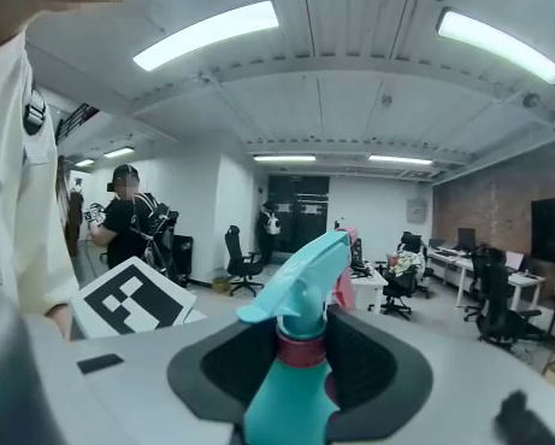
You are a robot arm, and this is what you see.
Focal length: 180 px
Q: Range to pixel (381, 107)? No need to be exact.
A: 195 cm
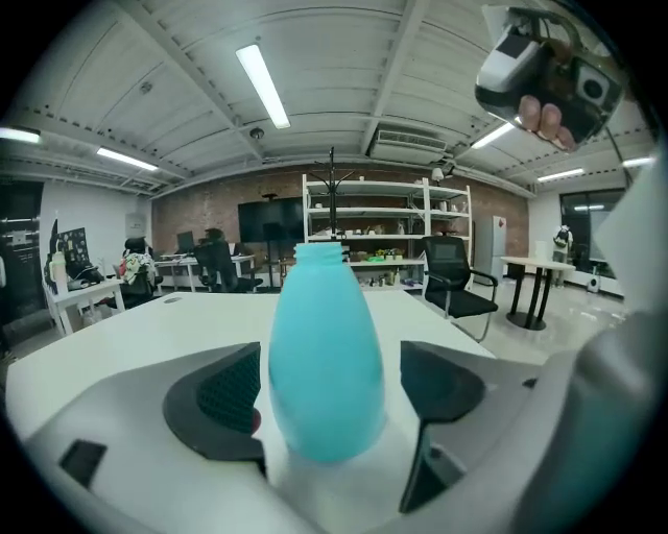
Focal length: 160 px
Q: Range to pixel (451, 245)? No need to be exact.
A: 132 cm
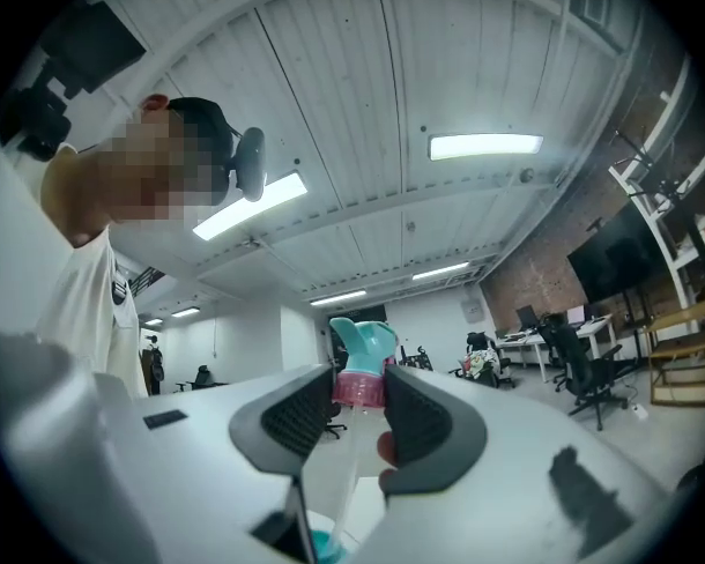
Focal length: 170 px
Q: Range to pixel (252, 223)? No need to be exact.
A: 187 cm
